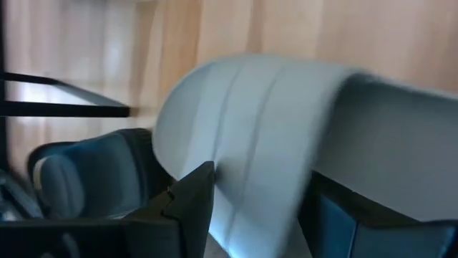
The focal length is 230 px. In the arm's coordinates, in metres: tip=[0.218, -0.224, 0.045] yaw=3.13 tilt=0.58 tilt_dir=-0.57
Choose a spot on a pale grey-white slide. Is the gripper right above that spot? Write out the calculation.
Pale grey-white slide: pixel (286, 144)
Where the gripper would land: (252, 171)
Offset right in the image ≈ 0.020 m
Offset up in the image ≈ 0.015 m
Image right, in the arm's axes = (cos(yaw), sin(yaw)) = (cos(3.13), sin(3.13)) = (-1.000, 0.012)
Image up, in the arm's axes = (-sin(yaw), cos(yaw)) = (-0.012, -1.000)
Move = offset right × image right + offset up × image up = 0.020 × (-1.000, 0.012) + 0.015 × (-0.012, -1.000) = (-0.020, -0.015) m
New position = tip + move = (0.218, -0.224) + (-0.020, -0.015) = (0.198, -0.239) m
Length of the move = √((-0.020)² + (-0.015)²) = 0.025 m
Lined up (within 0.02 m)? 0.025 ≥ 0.02, so no
